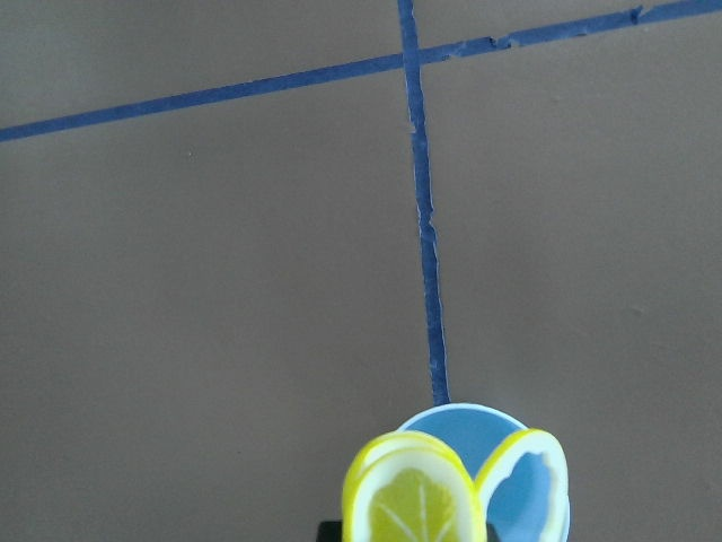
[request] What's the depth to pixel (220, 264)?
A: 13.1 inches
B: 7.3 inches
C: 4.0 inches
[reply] A: 13.1 inches
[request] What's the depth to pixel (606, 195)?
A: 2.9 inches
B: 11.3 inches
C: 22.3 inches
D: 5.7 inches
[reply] B: 11.3 inches
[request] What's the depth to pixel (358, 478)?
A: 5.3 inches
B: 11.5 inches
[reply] A: 5.3 inches
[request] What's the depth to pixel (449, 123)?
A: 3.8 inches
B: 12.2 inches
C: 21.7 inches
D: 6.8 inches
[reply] B: 12.2 inches
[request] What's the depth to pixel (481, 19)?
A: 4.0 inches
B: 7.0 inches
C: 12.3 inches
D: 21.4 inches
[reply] C: 12.3 inches
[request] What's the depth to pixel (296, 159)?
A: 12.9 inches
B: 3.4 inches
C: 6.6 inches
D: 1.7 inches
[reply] A: 12.9 inches
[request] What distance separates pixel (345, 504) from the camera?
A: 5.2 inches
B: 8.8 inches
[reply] A: 5.2 inches
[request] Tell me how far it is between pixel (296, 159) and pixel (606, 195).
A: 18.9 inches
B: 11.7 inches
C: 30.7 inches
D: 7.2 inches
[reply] D: 7.2 inches
